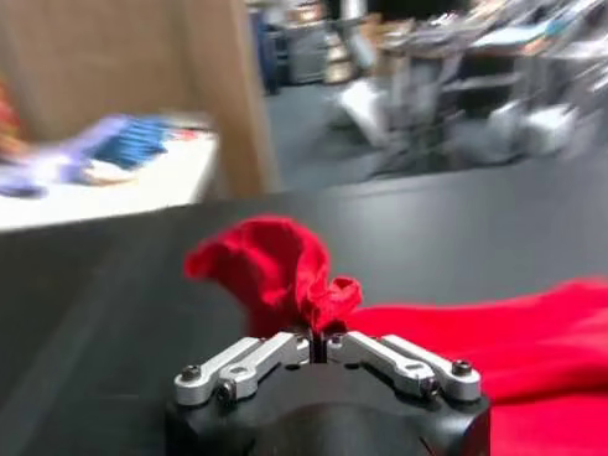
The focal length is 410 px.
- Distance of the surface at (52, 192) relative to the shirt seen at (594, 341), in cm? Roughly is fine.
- About 85 cm, straight-line.
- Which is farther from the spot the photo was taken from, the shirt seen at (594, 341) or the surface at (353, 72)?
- That's the surface at (353, 72).
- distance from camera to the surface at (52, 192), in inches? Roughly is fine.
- Close to 30 in.
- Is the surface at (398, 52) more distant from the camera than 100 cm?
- yes
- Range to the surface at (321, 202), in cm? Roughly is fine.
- Roughly 59 cm.
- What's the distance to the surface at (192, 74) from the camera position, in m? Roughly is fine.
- The camera is 1.30 m from the surface at (192, 74).
